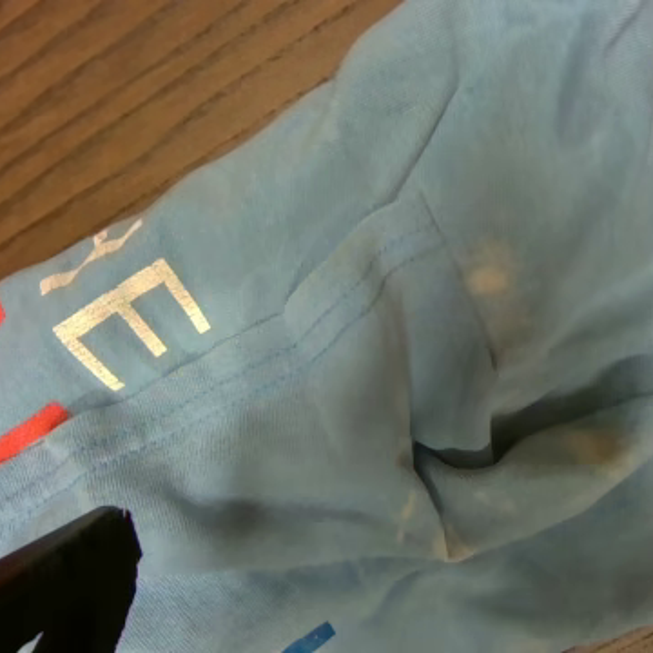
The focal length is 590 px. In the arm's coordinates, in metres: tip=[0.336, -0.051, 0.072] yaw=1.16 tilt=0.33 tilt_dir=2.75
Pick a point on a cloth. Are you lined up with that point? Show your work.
Cloth: at (418, 365)
Where the gripper would land: (412, 432)
Offset right in the picture ~ 0.001 m
Offset up in the picture ~ 0.018 m
Picture right, in the arm's axes = (cos(yaw), sin(yaw)) = (cos(1.16), sin(1.16)) = (0.399, 0.917)
Picture up, in the arm's axes = (-sin(yaw), cos(yaw)) = (-0.917, 0.399)
Move = offset right * picture right + offset up * picture up = 0.001 * (0.399, 0.917) + 0.018 * (-0.917, 0.399) = (-0.016, 0.008) m
New position = tip + move = (0.336, -0.051) + (-0.016, 0.008) = (0.320, -0.043) m
Distance to move = sqrt((-0.016)**2 + 0.008**2) = 0.018 m
Lined up (within 0.02 m)? 0.018 < 0.02, so yes
